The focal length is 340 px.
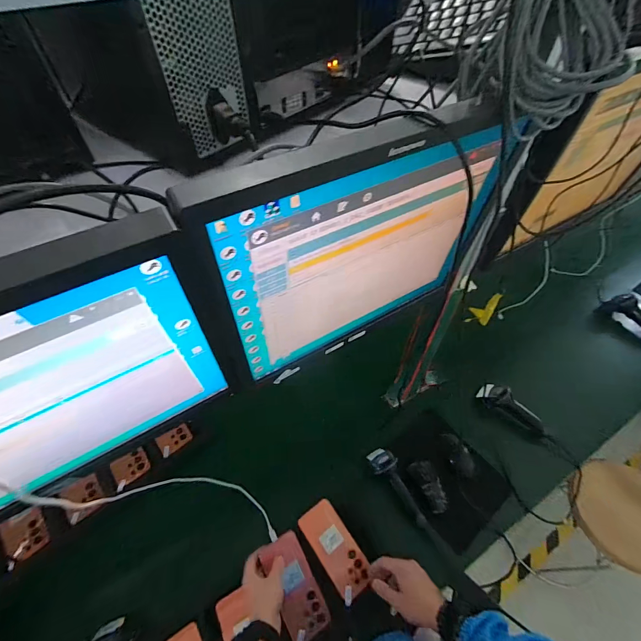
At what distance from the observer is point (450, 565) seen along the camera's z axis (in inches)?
26.08

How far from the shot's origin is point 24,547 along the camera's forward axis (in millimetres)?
708

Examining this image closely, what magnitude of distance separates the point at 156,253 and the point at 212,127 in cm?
18.1

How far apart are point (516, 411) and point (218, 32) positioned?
36.09 inches

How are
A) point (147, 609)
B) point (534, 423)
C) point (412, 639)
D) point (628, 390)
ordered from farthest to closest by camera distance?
point (628, 390) → point (534, 423) → point (147, 609) → point (412, 639)

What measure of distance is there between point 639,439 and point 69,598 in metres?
1.918

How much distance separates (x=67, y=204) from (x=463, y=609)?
850mm

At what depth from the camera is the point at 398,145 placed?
268 millimetres

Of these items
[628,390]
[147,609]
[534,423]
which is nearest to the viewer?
[147,609]

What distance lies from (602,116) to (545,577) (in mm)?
1448

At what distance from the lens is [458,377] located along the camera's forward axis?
0.896 m

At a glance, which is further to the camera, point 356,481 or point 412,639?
point 356,481

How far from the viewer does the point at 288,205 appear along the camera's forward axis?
258 millimetres

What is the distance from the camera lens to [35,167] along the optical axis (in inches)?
12.54

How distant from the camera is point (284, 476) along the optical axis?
80.8 centimetres

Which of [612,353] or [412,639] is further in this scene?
[612,353]

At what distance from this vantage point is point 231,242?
0.257 m

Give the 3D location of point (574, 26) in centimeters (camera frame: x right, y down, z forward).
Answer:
(21.3, -24.6, 28.3)

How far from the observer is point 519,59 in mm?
284

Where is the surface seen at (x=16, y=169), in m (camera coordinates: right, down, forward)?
(-0.279, -0.139, 0.311)

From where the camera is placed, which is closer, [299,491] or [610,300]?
[299,491]

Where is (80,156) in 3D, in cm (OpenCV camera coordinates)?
(-24.2, -16.6, 34.1)

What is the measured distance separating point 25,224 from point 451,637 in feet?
2.307
